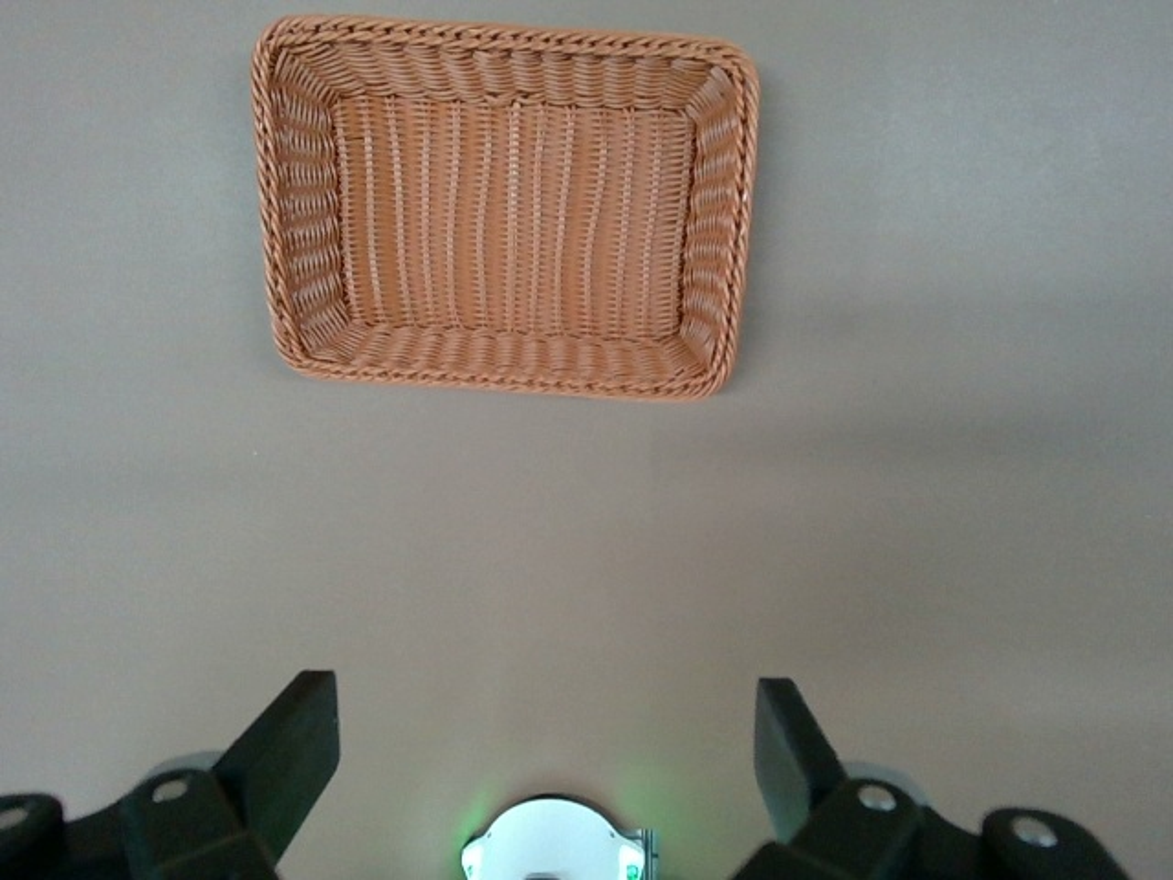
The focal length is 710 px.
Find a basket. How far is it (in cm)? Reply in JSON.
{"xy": [504, 65], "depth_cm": 49.0}
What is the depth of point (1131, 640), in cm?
64.9
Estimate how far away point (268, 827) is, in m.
0.119
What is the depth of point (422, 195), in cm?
54.9
